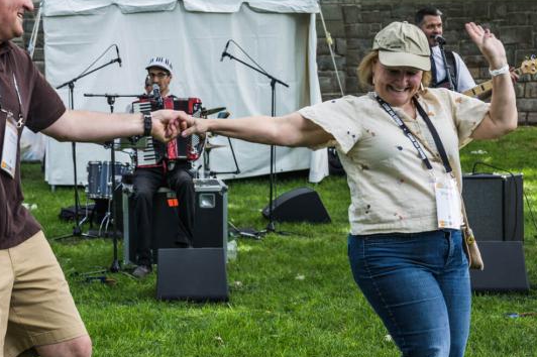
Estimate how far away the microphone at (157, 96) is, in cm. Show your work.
Edge pixels: (157, 83), (157, 110)
Physical span across the line of sight ≈ 23.9 cm
Span in pixels = 110 − 83 = 27 px
Focal length ≈ 1090 px
Depth = focal length × physical span / span in pixels = 1090 × 23.9 / 27 = 964.9 cm
